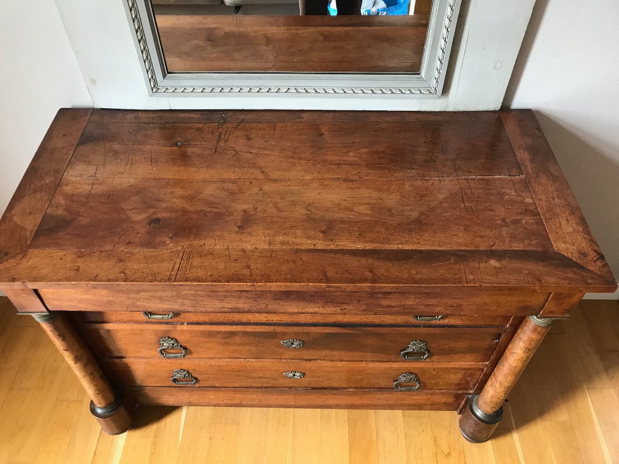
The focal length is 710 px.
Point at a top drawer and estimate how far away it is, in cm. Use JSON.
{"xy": [299, 300], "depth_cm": 154.4}
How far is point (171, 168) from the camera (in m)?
1.68
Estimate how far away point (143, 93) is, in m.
1.78
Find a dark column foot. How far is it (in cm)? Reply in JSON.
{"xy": [478, 423], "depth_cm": 189.9}
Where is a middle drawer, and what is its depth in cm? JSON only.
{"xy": [294, 342], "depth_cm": 171.0}
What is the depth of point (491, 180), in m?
1.65
